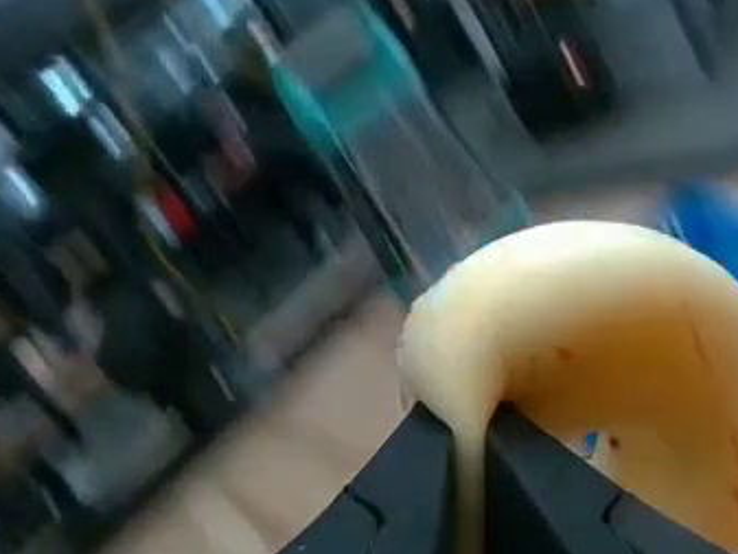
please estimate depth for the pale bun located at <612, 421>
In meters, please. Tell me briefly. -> 0.11 m from the camera.
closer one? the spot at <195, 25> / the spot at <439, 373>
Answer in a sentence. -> The spot at <439, 373> is closer to the camera.
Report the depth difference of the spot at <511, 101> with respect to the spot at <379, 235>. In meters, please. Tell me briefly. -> by 3.36 m
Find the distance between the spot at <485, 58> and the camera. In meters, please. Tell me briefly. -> Roughly 4.19 m.
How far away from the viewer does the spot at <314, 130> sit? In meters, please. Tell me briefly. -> Close to 0.64 m.
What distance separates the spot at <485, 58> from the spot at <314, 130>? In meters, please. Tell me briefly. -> Around 3.79 m.
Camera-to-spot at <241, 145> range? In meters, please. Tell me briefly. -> Depth: 4.36 m.
